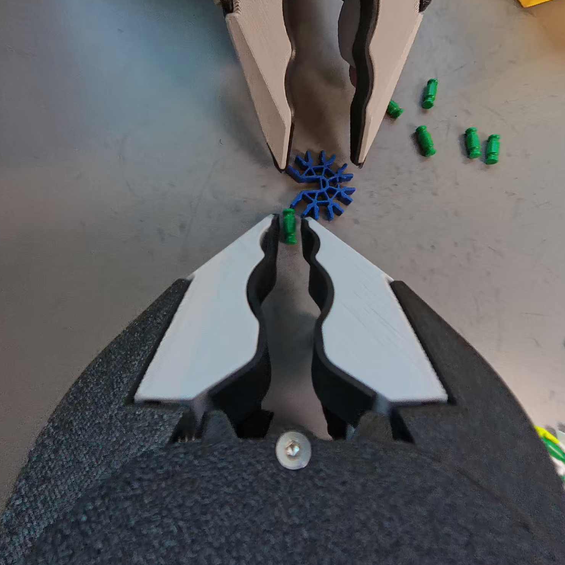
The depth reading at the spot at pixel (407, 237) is 0.162 meters.
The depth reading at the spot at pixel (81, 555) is 0.046 meters.
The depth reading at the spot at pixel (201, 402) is 0.067 meters.
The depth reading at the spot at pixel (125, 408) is 0.066 meters.
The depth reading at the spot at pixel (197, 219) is 0.150 meters.
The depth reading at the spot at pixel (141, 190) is 0.148 meters.
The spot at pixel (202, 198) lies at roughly 0.151 meters from the camera.
